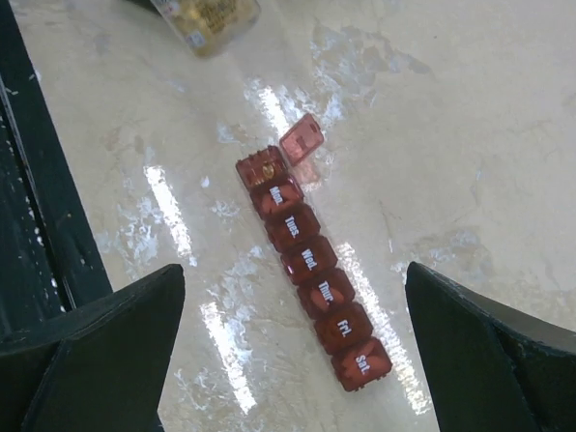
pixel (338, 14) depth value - 14.6 in
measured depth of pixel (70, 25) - 15.2 in
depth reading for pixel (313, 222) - 11.8 in
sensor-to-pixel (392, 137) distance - 13.2 in
